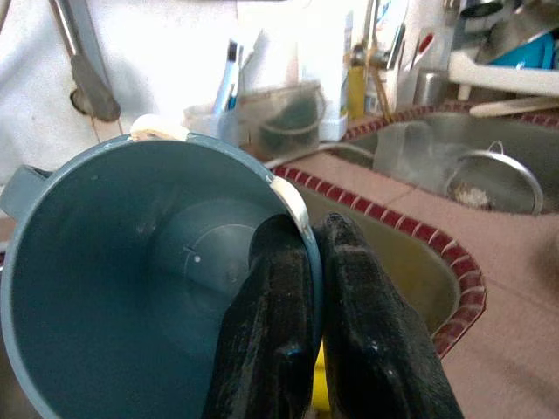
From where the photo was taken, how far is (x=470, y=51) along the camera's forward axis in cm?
77.4

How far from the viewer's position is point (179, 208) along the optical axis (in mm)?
138

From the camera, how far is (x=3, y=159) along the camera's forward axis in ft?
1.206

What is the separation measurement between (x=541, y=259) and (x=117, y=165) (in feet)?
1.102

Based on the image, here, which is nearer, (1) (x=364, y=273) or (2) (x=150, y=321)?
(1) (x=364, y=273)

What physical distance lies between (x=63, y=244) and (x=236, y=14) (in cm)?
47.5

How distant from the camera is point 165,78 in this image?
17.66 inches

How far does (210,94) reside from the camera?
0.495 m

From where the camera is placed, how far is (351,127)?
627 millimetres

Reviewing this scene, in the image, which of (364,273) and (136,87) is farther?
(136,87)

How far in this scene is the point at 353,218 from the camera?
1.315ft

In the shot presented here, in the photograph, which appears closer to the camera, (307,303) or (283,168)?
(307,303)

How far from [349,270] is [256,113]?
414 mm

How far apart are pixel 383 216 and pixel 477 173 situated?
0.407 meters

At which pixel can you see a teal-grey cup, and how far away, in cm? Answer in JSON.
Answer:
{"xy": [148, 287], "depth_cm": 13.7}

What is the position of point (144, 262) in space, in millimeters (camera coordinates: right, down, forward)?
(-53, 21, 136)

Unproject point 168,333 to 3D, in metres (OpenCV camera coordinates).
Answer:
(-0.044, 0.048, 0.133)

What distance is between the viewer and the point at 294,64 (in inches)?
21.47
